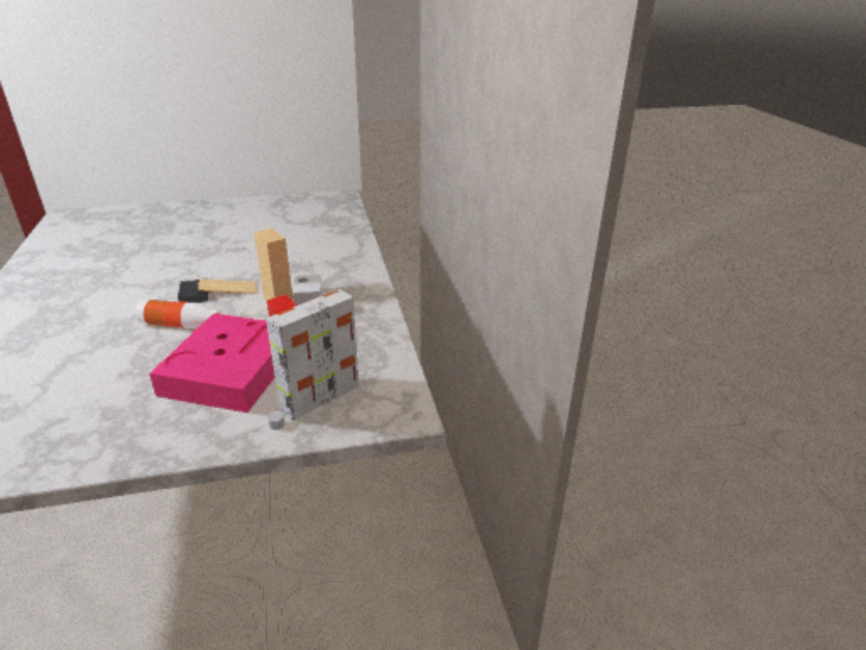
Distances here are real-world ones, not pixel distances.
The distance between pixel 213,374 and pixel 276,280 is 283 millimetres.
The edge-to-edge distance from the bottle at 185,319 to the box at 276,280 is 103 millimetres.
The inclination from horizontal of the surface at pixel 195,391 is 90 deg.
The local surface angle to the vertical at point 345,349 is 0 deg.
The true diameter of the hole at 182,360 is 53 millimetres.
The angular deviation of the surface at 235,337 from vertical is 90 deg.
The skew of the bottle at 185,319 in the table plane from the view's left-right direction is 8 deg.
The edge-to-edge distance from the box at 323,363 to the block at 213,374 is 47 millimetres.
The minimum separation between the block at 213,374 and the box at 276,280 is 106 millimetres.
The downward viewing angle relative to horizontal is 32 deg.
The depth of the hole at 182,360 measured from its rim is 4 millimetres.
